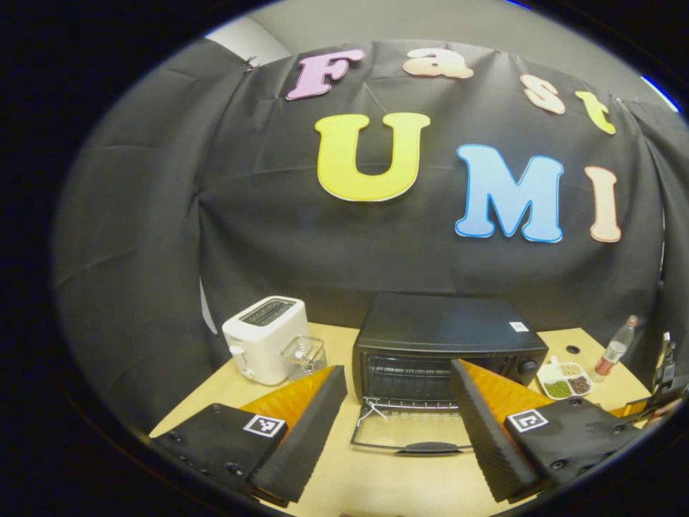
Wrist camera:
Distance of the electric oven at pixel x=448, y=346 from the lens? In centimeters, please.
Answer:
30.9
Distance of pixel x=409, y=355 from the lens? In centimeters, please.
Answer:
31.6
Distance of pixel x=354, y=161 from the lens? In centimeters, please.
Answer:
60.9
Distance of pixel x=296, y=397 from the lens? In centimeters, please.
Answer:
10.1
